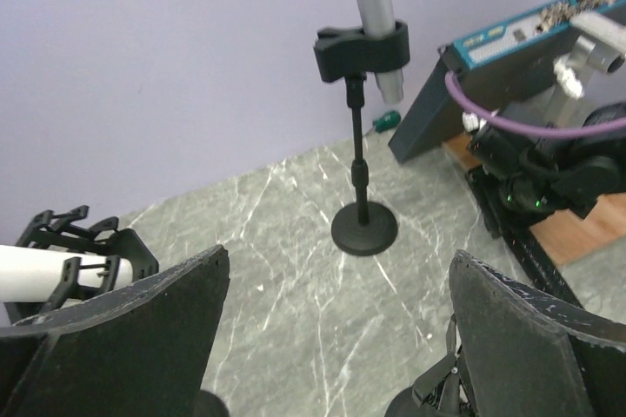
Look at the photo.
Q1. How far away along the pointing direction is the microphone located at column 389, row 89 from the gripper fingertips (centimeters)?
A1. 28.9 cm

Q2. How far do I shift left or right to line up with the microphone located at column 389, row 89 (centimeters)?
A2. 4.3 cm to the right

